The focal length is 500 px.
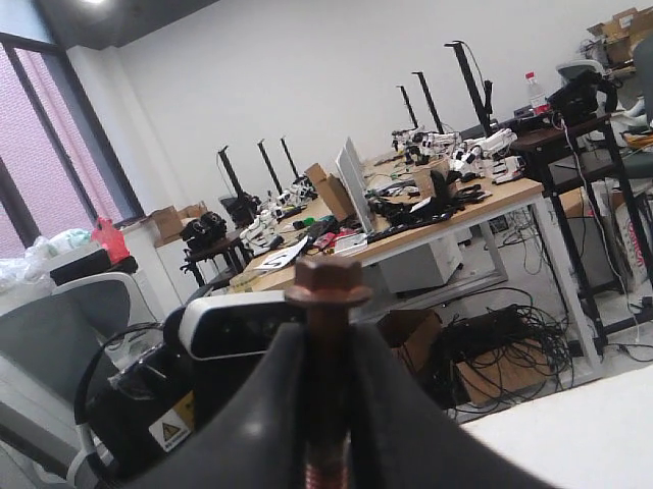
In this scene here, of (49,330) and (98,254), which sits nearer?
(49,330)

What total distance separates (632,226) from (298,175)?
10.862ft

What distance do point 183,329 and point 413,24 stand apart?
15.171ft

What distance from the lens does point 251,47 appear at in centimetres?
471.2

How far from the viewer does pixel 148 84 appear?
16.304ft

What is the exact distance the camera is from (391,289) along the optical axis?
3.237 metres

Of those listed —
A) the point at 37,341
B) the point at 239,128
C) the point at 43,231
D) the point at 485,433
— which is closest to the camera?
the point at 485,433

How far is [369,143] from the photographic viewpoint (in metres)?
4.708

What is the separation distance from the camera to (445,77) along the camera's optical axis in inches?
175.89

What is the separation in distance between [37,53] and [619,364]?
470.0cm

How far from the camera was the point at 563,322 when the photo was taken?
2163mm

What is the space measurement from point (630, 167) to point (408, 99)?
6.937ft

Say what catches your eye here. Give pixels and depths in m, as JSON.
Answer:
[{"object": "grey chair", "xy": [41, 336], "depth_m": 2.188}]

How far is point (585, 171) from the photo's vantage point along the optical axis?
72.35 inches

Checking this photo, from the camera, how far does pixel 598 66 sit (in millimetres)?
3000

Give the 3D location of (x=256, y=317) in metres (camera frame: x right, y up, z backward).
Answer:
(-0.032, -0.043, -0.225)

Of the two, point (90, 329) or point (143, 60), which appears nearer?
point (90, 329)

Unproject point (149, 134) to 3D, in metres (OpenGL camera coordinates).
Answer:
(-1.777, 0.864, -5.045)
